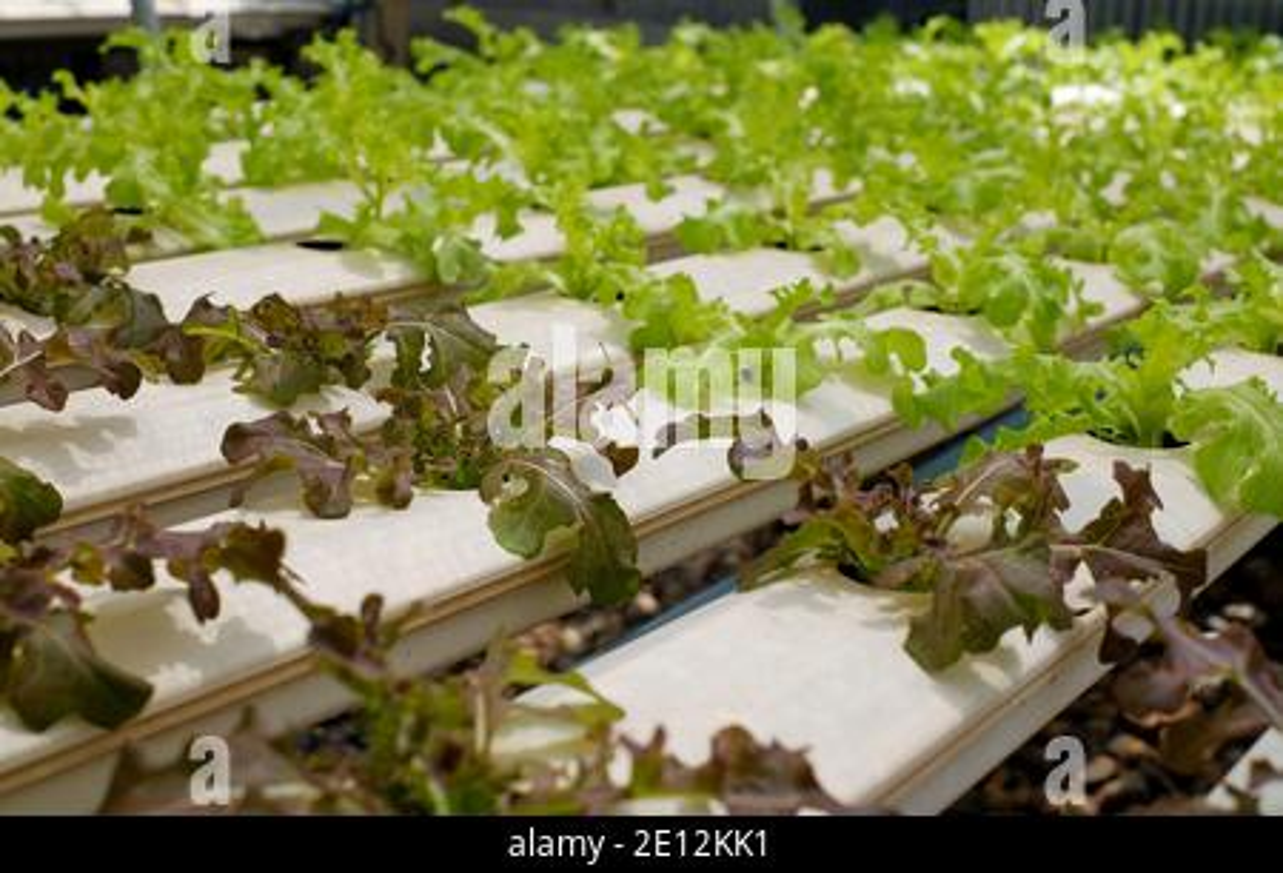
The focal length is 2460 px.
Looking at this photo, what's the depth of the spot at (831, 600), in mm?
979 mm.

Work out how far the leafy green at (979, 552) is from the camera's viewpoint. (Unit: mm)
It's 965 mm away.

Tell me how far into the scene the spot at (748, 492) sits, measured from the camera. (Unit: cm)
Looks like 110 cm.

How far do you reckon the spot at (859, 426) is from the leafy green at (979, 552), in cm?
Best guess: 22 cm.

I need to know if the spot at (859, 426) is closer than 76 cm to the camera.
no

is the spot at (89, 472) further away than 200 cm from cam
no

